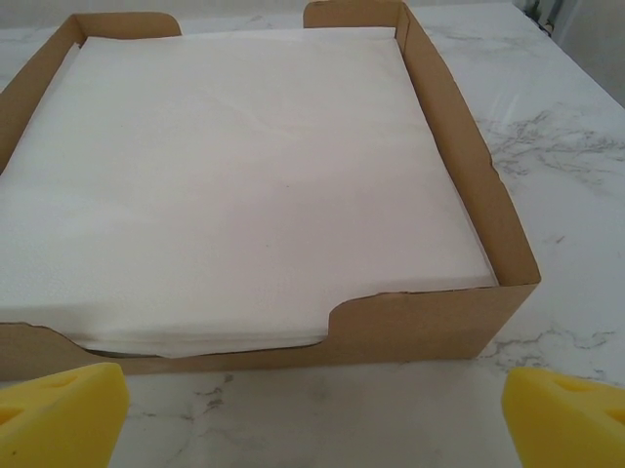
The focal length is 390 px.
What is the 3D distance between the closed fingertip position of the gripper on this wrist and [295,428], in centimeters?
5.9

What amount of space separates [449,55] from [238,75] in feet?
0.64

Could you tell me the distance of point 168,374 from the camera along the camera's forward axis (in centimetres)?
15.2

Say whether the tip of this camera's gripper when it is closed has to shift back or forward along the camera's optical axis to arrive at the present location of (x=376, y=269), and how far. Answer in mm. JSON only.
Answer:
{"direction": "forward", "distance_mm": 45}

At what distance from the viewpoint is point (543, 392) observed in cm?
7.8

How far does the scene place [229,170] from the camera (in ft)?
0.55

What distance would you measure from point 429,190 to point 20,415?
148 millimetres

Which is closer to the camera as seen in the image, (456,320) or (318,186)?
(456,320)

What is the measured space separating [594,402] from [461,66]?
0.957ft

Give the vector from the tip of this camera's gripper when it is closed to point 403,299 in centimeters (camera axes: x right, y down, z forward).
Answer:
(2.6, -1.7, 1.9)

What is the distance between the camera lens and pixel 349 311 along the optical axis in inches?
4.54

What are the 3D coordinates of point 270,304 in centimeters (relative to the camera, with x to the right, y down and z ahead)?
(-1.4, 2.3, 13.2)

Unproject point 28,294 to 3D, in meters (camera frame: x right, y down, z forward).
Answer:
(-0.091, 0.019, 0.122)

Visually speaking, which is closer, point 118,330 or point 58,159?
point 118,330

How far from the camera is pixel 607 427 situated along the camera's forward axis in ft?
0.21

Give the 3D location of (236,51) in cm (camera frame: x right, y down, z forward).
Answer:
(-4.5, -11.1, 22.9)

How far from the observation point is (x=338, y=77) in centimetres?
21.4

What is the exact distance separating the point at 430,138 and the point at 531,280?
9.3cm

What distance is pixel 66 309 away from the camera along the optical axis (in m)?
0.12

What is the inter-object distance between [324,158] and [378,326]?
8.2 centimetres

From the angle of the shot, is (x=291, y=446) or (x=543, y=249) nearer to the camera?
(x=291, y=446)

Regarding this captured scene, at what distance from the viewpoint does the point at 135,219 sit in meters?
0.15

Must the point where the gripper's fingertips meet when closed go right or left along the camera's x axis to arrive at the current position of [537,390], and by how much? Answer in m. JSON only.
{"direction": "right", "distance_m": 0.047}

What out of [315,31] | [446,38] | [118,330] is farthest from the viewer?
[446,38]

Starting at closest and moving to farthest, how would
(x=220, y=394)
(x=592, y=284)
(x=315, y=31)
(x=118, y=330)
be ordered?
(x=118, y=330) < (x=220, y=394) < (x=592, y=284) < (x=315, y=31)

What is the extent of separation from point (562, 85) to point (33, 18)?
1.556 ft

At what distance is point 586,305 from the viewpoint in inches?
6.74
